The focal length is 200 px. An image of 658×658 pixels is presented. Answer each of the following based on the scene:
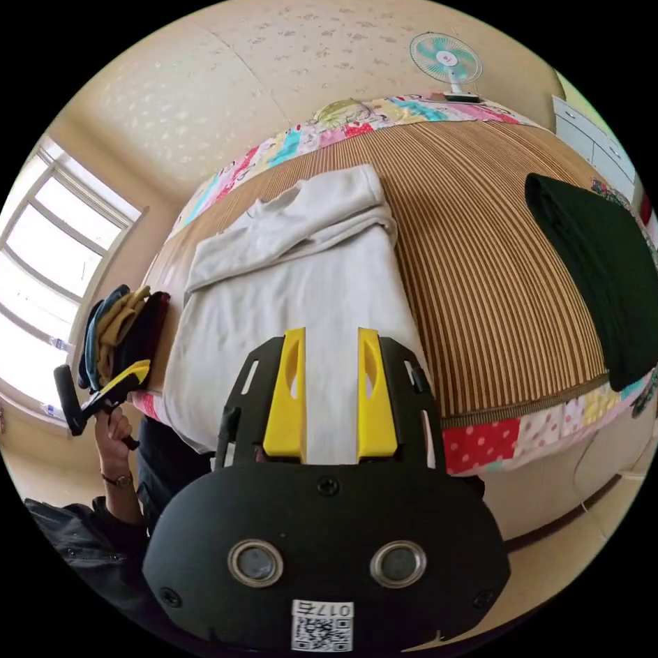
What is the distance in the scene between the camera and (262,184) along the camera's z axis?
0.589m

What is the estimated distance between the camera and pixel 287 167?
57.3 centimetres

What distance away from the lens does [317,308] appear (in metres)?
0.264

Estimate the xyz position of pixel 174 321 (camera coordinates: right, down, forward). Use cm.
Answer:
(-45.1, -2.7, 47.2)

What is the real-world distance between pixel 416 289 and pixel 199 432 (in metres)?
0.430

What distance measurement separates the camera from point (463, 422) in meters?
0.151

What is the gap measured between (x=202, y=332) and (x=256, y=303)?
14.7 centimetres

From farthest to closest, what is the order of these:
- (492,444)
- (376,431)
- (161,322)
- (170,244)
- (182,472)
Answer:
(170,244) → (161,322) → (182,472) → (492,444) → (376,431)

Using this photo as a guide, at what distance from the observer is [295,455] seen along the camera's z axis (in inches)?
2.27

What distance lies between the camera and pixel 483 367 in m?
0.162

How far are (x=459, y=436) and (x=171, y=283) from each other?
0.910m

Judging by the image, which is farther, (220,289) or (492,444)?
(220,289)

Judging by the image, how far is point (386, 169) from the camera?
34.9 cm

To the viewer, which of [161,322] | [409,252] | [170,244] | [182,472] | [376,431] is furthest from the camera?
[170,244]

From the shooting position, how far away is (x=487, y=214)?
0.219 m

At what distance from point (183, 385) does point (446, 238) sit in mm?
526

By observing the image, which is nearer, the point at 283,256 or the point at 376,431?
the point at 376,431

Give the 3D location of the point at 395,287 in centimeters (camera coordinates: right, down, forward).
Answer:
(7.2, -4.5, 20.4)

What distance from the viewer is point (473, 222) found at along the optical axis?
22.4 cm

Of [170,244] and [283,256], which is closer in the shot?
[283,256]

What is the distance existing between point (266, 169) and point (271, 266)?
671 mm

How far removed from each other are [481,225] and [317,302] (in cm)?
27.5

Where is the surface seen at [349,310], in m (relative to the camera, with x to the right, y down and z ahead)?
(0.025, -0.023, 0.237)
